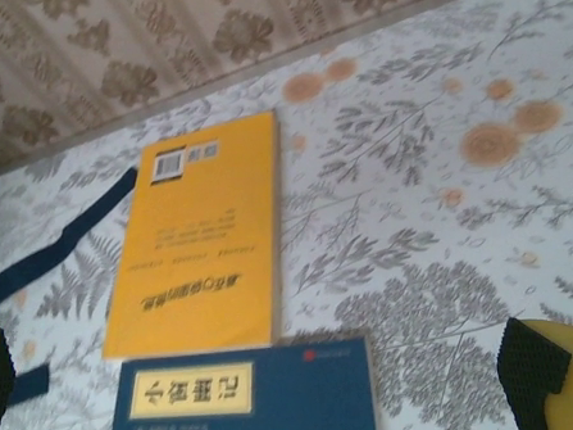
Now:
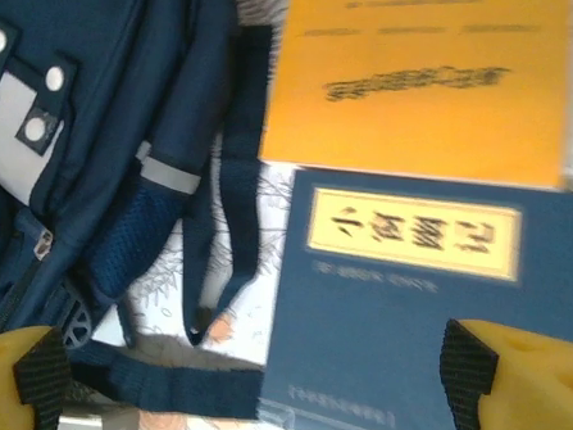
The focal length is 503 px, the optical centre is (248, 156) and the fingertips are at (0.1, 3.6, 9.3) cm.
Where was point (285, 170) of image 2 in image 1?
[115, 365]
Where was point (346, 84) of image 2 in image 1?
[154, 298]
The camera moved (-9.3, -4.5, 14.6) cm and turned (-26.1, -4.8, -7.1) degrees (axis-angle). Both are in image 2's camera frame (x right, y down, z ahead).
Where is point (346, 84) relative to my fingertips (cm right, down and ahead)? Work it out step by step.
Same point in image 1: (154, 298)
Lens distortion: small
With the camera's turn undone = (154, 298) rotated by (26.1, 4.8, 7.1) degrees = (197, 55)
Disparity in x = 197 − 346 = -149 px
Pixels from centre = 197 − 248 = -51 px
Depth = (focal length × move right − pixels from centre × move ahead) / disparity = (503 × (-9.3) − (-51) × 14.6) / (-149) = (-4677.9 − (-744.6)) / (-149) = -3933.3 / (-149) = 26.4 cm
Right of the camera = (x − centre x) × depth / focal length = (346 − 248) × 26.4 / 503 = 5.1 cm
Down from the camera = (y − centre y) × depth / focal length = (84 − 156) × 26.4 / 503 = -3.8 cm
From the fingertips = (right, down, depth) − fingertips = (5.1, -3.8, 26.4) − (0.1, 3.6, 9.3) = (5.0, -7.4, 17.1) cm
Would the fingertips close on that exact spot? no
